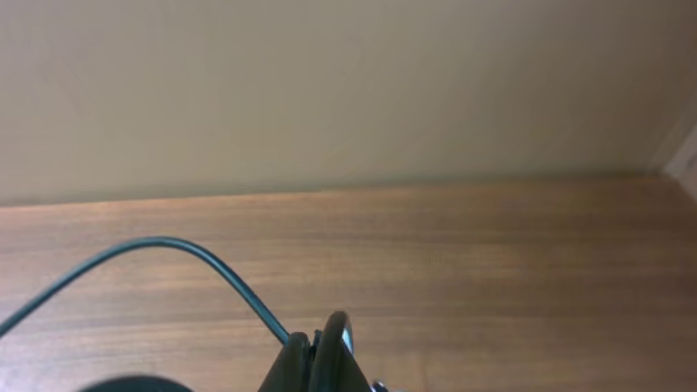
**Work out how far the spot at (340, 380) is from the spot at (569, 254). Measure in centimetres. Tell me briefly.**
The 3D distance between the spot at (340, 380) and the spot at (569, 254) comes to 66.6 centimetres.

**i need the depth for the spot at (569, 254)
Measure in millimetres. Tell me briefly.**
The spot at (569, 254) lies at roughly 658 millimetres from the camera.

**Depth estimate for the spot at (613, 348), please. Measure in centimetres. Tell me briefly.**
The spot at (613, 348) sits 55.6 centimetres from the camera.

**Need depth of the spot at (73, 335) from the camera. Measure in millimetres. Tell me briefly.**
The spot at (73, 335) has a depth from the camera of 539 millimetres.

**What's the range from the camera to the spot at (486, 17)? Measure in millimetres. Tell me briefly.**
The depth of the spot at (486, 17) is 577 millimetres.

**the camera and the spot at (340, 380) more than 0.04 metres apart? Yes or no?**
yes

